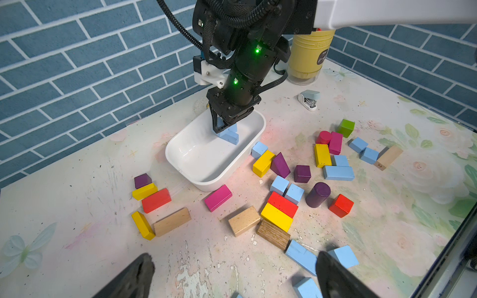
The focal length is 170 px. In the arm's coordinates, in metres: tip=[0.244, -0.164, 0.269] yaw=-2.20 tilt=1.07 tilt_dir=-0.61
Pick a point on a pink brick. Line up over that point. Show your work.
Pink brick: at (222, 194)
Going straight down, the gripper lands at: (239, 273)
Error right in the picture ~ -0.035 m
Error up in the picture ~ 0.142 m
Picture right, in the arm's axes = (cos(yaw), sin(yaw)) = (cos(-2.20), sin(-2.20)) = (-0.589, -0.808)
Picture up, in the arm's axes = (-sin(yaw), cos(yaw)) = (0.808, -0.589)
Move = error right * picture right + error up * picture up = -0.035 * (-0.589, -0.808) + 0.142 * (0.808, -0.589) = (0.135, -0.055) m
Goal = tip + move = (0.244, -0.164) + (0.135, -0.055) = (0.379, -0.219) m
Distance to move = sqrt(0.135**2 + (-0.055)**2) = 0.146 m
Lined up before the move (within 0.02 m)? 0.146 >= 0.02, so no
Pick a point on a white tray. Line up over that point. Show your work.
White tray: at (204, 157)
Going straight down, the gripper lands at: (239, 273)
Error right in the picture ~ -0.087 m
Error up in the picture ~ 0.243 m
Picture right, in the arm's axes = (cos(yaw), sin(yaw)) = (cos(-2.20), sin(-2.20)) = (-0.589, -0.808)
Picture up, in the arm's axes = (-sin(yaw), cos(yaw)) = (0.808, -0.589)
Move = error right * picture right + error up * picture up = -0.087 * (-0.589, -0.808) + 0.243 * (0.808, -0.589) = (0.248, -0.073) m
Goal = tip + move = (0.244, -0.164) + (0.248, -0.073) = (0.492, -0.237) m
Distance to move = sqrt(0.248**2 + (-0.073)**2) = 0.259 m
Lined up before the move (within 0.02 m)? 0.259 >= 0.02, so no
